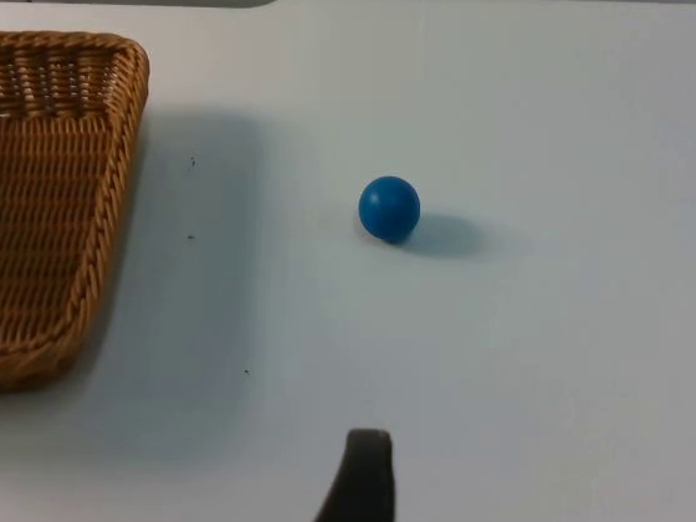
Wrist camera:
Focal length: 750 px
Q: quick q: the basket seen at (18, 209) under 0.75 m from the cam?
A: Yes
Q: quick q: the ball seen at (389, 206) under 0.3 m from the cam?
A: No
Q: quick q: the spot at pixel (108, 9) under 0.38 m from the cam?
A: No
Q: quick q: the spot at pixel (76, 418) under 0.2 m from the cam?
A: No
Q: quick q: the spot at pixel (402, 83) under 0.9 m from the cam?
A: Yes
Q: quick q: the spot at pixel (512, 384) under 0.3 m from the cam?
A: No
